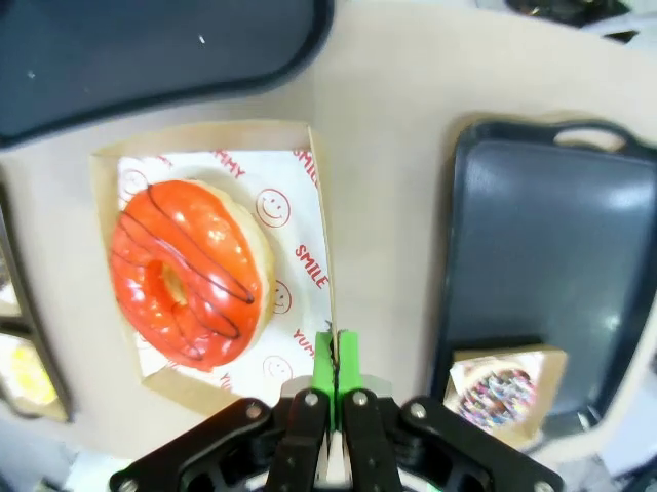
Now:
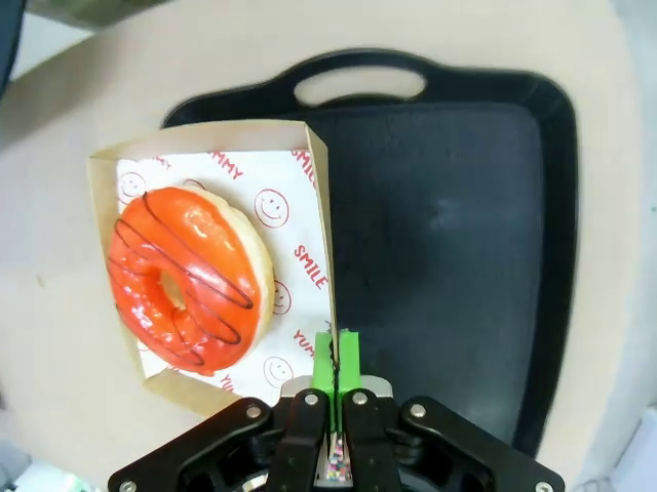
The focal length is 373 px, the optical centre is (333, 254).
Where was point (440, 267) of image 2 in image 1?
[601, 260]
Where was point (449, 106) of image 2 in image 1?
[622, 157]
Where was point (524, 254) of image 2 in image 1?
[639, 253]
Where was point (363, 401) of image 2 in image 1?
on the gripper
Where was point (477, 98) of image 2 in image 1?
[637, 155]
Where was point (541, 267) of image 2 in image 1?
[645, 261]
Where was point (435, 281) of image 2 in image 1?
[597, 269]
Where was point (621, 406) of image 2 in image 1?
out of view
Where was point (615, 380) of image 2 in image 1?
out of view
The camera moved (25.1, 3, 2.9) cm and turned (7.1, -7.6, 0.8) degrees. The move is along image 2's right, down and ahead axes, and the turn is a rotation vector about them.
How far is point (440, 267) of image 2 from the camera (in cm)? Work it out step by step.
Match in image 1: (601, 260)
Lens distortion: too large to triangulate
Estimated depth ≈ 25.3 cm
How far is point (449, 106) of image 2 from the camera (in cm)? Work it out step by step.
Match in image 1: (622, 157)
Lens distortion: too large to triangulate
Estimated depth ≈ 22.8 cm
